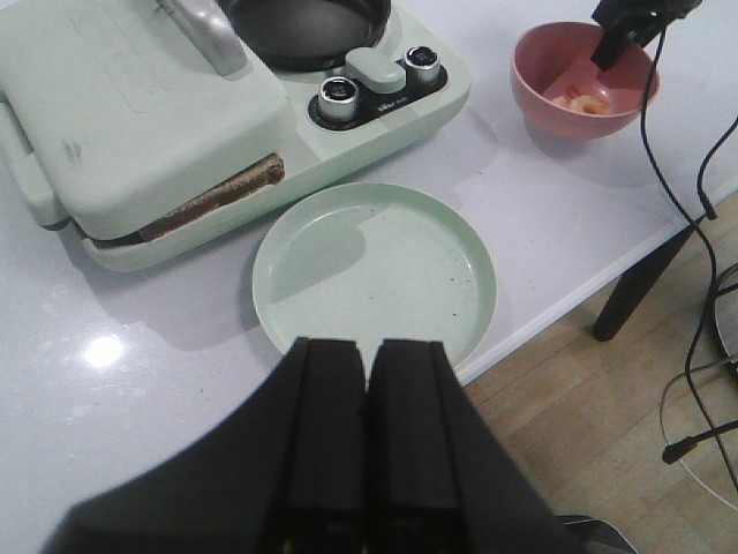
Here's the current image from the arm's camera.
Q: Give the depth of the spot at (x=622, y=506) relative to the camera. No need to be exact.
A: ~110 centimetres
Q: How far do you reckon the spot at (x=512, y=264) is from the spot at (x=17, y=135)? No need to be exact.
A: ~39 centimetres
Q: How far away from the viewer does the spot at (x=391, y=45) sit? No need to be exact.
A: ~52 centimetres
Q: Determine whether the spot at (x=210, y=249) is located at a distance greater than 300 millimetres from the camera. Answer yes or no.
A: yes
